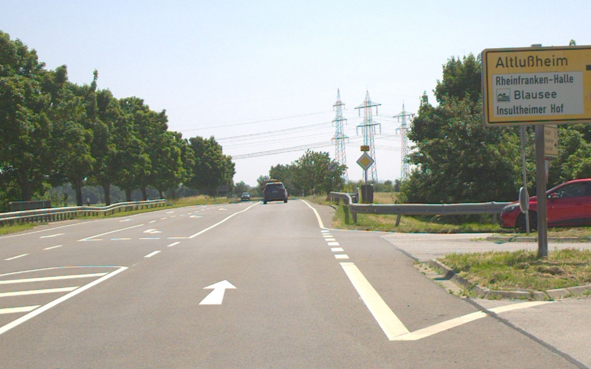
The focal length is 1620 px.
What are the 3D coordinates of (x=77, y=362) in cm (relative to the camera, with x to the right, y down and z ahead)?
(-186, 150, 1376)

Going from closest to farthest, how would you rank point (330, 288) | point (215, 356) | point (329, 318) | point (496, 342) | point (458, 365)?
point (458, 365), point (215, 356), point (496, 342), point (329, 318), point (330, 288)

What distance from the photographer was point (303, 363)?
535 inches

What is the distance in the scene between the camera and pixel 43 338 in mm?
15689

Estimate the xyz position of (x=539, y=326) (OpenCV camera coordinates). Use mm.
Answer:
(2581, 1494, 17056)

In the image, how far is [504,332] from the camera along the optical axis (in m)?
16.2

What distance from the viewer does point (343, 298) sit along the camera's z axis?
68.1 feet

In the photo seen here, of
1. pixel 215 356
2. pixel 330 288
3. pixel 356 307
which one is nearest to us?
pixel 215 356

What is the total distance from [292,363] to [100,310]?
19.3 ft

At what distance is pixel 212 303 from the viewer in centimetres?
1993

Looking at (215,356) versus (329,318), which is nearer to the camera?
(215,356)

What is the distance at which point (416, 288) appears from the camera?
22604mm

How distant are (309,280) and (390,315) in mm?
6421

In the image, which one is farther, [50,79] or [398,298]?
[50,79]

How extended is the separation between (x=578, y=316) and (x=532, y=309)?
35.3 inches

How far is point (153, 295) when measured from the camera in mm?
21722

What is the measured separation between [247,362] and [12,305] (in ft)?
22.3

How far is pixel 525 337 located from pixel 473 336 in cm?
54

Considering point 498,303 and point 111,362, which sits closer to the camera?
point 111,362

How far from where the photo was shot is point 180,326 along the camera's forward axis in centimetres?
1700

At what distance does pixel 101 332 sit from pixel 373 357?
137 inches

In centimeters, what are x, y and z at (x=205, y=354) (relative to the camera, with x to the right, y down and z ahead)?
(-79, 149, 1424)

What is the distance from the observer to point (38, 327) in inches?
666
